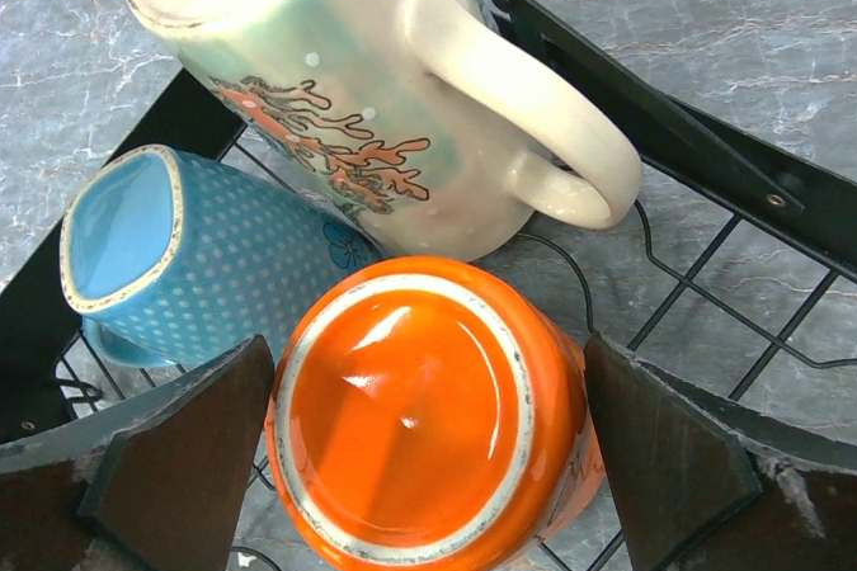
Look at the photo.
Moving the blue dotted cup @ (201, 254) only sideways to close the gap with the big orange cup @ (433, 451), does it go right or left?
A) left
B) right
B) right
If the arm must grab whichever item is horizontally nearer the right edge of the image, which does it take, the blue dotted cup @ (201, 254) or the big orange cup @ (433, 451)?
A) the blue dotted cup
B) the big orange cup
B) the big orange cup
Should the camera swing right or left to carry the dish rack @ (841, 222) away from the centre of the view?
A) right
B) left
B) left
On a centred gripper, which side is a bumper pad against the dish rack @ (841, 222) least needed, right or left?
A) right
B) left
B) left
